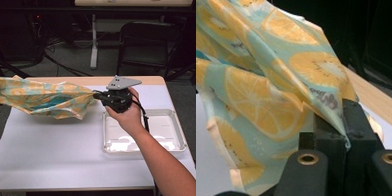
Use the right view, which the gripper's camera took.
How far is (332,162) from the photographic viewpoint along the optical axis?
0.08m

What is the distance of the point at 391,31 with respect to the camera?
5.048 ft

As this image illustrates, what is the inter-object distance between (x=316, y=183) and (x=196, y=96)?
486 mm

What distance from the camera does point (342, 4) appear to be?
4.734ft

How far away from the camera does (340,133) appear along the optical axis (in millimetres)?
85

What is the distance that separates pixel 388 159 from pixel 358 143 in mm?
11

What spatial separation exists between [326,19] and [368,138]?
5.280 ft

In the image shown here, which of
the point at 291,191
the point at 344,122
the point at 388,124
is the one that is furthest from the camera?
the point at 388,124

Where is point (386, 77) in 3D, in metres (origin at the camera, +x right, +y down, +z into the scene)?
(0.652, -0.146, 1.728)

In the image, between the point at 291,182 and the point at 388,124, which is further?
the point at 388,124

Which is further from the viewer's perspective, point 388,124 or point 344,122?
point 388,124

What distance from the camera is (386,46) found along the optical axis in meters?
1.61

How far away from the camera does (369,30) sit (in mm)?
1559

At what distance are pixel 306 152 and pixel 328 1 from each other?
159.1 cm

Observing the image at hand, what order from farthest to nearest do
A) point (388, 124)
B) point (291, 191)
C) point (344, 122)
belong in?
point (388, 124) → point (344, 122) → point (291, 191)

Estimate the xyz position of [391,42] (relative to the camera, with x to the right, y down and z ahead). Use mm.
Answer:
(624, -356, 1575)

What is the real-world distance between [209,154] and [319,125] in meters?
0.34

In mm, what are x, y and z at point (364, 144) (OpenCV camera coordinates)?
(23, 15, 79)

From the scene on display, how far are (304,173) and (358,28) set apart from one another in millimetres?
1575

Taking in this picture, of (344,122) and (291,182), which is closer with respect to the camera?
(291,182)

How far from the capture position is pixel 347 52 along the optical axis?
1601 mm

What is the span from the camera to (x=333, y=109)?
9.6cm

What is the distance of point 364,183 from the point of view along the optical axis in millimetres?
79
